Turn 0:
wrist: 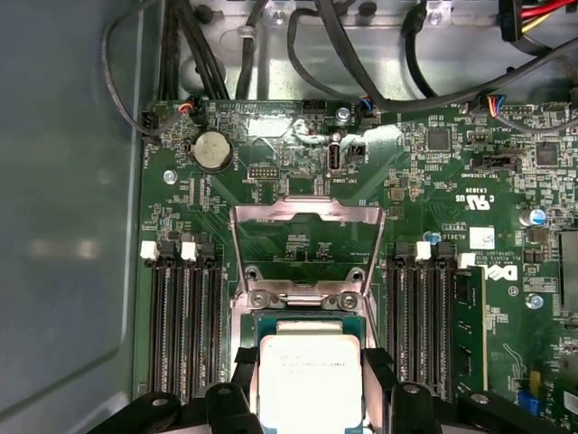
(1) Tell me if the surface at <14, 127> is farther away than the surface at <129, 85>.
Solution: no
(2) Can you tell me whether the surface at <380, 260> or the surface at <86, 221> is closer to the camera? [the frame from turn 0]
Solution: the surface at <86, 221>
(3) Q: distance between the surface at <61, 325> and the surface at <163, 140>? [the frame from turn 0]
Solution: 4.2 in
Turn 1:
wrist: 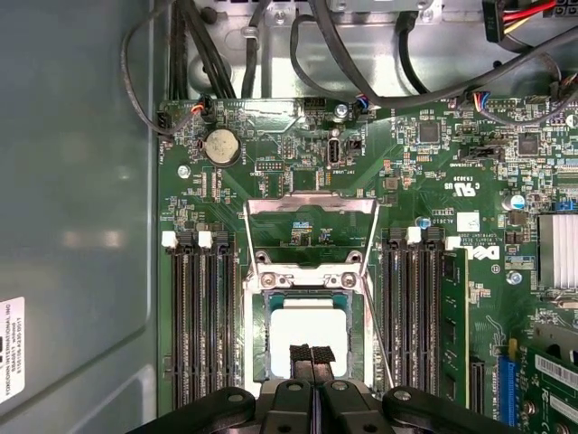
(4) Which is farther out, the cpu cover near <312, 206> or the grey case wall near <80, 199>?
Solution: the cpu cover
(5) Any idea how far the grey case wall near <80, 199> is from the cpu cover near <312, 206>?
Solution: 4.7 in
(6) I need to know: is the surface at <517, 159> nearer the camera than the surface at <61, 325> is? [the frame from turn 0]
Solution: no
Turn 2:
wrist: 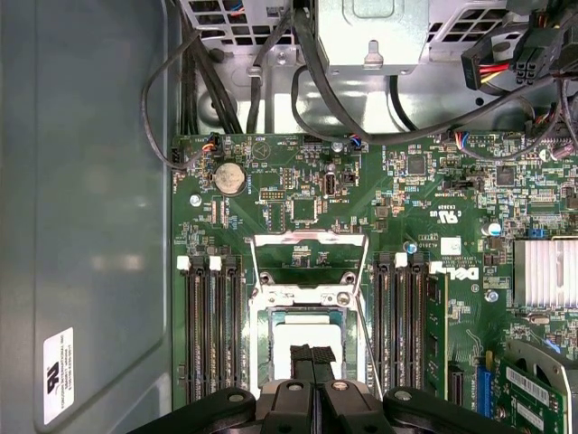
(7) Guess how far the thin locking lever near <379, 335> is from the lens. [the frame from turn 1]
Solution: 8.2 in
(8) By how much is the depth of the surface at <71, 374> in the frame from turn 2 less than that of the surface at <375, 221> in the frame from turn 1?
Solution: 2.7 in
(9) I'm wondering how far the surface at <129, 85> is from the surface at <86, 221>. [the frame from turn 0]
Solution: 3.1 in
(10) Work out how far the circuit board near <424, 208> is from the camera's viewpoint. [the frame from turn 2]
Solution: 9.2 in
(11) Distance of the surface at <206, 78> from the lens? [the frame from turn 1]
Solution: 9.1 in
